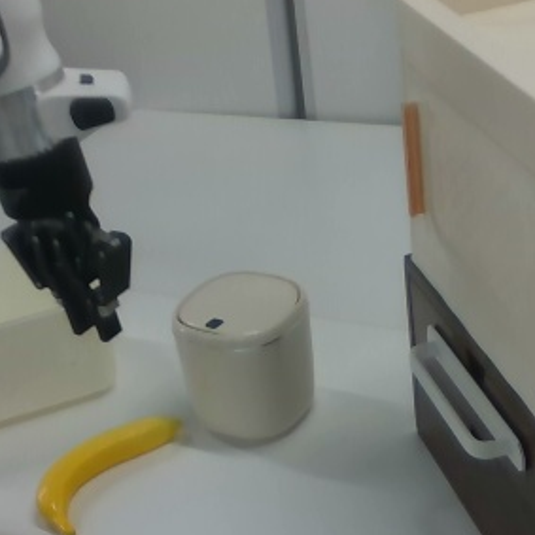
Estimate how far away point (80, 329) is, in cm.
98.7
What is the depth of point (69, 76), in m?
0.862
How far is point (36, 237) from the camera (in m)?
0.923
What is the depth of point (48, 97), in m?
0.836
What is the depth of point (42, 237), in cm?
92.7
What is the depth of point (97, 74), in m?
0.875
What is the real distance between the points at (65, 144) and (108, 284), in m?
0.113
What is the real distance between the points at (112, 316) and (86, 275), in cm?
4.5
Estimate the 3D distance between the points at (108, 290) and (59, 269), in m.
0.064
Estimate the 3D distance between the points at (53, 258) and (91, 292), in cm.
4.3
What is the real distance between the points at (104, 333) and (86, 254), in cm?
7.6
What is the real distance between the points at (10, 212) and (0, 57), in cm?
14.1
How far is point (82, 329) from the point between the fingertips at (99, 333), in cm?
1.7
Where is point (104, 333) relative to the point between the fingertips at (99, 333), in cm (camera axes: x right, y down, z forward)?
0.8, 0.1, -2.4
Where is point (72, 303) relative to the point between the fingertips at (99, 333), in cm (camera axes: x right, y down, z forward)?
-2.1, -2.5, -0.8
